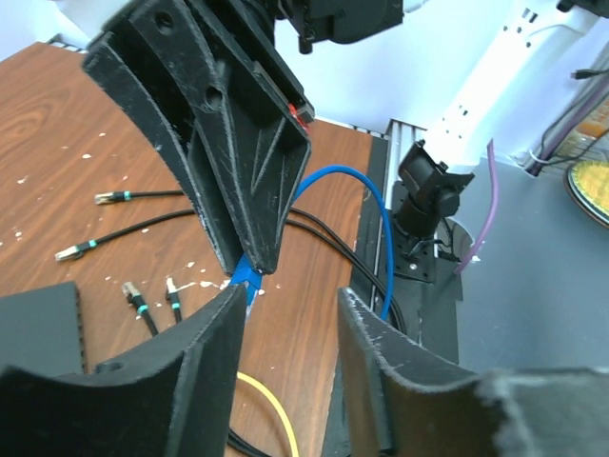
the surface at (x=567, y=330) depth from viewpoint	51.0 cm.
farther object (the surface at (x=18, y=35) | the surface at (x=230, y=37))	The surface at (x=18, y=35).
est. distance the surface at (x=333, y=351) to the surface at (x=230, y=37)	36.0 cm.
